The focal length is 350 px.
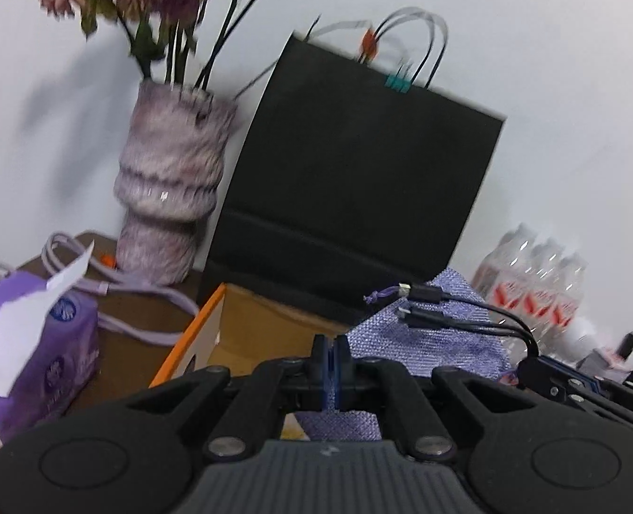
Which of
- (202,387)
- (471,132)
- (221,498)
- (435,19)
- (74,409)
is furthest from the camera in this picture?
(435,19)

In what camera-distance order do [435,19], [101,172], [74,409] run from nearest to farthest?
[74,409] → [435,19] → [101,172]

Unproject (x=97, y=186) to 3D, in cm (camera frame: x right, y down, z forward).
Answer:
(-35.6, -11.3, 48.2)

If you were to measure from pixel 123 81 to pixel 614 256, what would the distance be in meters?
0.894

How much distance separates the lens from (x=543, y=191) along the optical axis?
0.456 meters

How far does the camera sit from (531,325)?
47.1 cm

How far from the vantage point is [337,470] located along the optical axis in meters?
0.052

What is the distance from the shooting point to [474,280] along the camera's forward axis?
1.647ft

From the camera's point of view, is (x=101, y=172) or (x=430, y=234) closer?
(x=430, y=234)

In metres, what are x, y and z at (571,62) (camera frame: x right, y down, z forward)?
(0.400, -0.311, 0.383)

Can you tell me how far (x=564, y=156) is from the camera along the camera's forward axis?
0.435 m

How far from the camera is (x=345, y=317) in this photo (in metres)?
0.401

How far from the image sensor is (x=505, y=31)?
38.1 cm

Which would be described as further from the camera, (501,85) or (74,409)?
(501,85)

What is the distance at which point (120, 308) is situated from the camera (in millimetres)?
343

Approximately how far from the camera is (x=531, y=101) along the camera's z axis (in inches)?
16.28

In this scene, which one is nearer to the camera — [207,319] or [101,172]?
[207,319]

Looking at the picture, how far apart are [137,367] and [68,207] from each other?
38.9 centimetres

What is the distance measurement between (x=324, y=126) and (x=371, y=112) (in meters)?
0.052

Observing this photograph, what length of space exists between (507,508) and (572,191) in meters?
0.583

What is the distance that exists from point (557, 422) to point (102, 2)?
1.450 feet

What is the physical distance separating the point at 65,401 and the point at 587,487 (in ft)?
0.954

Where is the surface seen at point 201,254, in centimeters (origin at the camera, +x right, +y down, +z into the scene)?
(-15.9, -0.3, 47.1)
